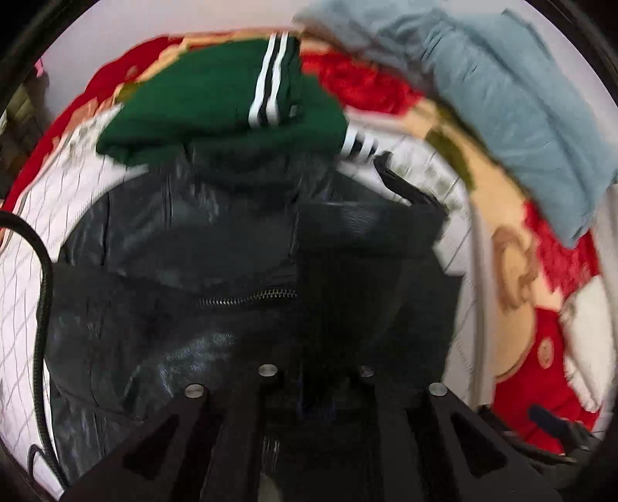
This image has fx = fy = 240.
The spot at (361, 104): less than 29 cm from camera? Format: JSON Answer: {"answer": false}
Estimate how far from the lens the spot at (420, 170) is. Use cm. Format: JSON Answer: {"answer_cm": 34.9}
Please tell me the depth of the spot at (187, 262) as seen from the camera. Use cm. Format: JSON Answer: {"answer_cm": 20.3}
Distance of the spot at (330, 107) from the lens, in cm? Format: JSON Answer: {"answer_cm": 25.5}
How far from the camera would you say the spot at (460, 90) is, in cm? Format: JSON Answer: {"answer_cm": 39.1}
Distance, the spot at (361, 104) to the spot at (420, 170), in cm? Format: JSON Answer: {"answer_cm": 19.9}
